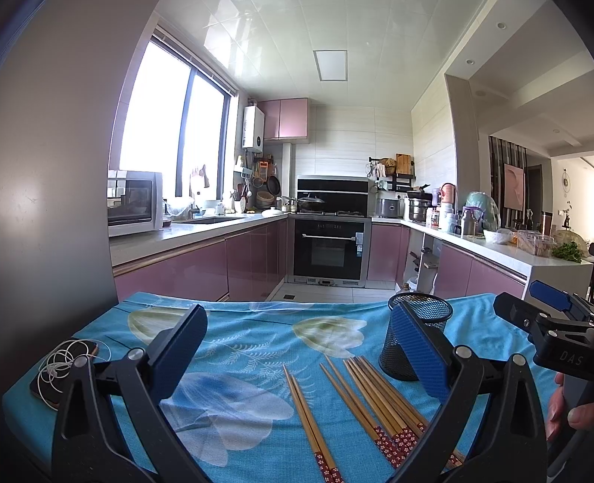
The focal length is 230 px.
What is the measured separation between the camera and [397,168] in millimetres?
2601

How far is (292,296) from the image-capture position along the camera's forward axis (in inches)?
88.66

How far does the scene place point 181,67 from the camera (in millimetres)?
1326

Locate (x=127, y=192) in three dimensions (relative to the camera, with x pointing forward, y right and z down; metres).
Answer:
(0.673, -0.632, -0.181)

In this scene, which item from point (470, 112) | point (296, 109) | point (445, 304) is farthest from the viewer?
point (296, 109)

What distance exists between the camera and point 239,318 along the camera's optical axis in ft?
1.274

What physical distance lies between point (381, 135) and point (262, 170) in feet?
5.297

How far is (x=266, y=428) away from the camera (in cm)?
16.9

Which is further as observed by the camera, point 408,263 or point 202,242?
point 408,263

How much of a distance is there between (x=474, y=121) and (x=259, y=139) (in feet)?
7.643

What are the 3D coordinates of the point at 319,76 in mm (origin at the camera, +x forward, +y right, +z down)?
(1924, 225, -1711)

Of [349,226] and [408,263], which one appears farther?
[349,226]

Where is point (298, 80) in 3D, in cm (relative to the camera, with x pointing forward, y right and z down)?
(205.0, 1.7, -173.6)

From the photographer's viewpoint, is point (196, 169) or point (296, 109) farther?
point (296, 109)

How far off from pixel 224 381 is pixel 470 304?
533 millimetres

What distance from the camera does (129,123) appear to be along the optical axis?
1010mm

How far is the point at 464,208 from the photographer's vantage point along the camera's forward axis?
3.899ft

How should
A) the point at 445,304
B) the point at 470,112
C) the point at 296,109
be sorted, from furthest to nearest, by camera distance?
the point at 296,109 > the point at 470,112 > the point at 445,304

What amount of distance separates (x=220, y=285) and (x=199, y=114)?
1662 mm

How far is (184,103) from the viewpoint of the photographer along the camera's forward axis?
151.8 cm

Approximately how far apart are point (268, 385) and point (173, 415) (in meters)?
0.120

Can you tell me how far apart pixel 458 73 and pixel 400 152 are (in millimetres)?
1433

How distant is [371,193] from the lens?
2710mm
